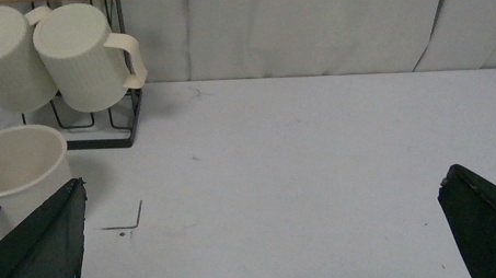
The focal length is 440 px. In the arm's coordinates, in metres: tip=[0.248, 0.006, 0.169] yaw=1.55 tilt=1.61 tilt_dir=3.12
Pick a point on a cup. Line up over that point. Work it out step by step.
Cup: at (14, 168)
Spot straight below the gripper: below the image
Offset right in the image ≈ -0.209 m
Offset up in the image ≈ 0.261 m
Image right, in the arm's axes = (cos(yaw), sin(yaw)) = (cos(1.55), sin(1.55)) = (0.021, 1.000)
Image up, in the arm's axes = (-sin(yaw), cos(yaw)) = (-1.000, 0.021)
Move = offset right × image right + offset up × image up = -0.209 × (0.021, 1.000) + 0.261 × (-1.000, 0.021) = (-0.265, -0.204) m
Goal = tip + move = (0.248, 0.006) + (-0.265, -0.204) = (-0.017, -0.198) m
Length of the move = √((-0.265)² + (-0.204)²) = 0.334 m
Lined up already (within 0.02 m)? 0.334 ≥ 0.02, so no
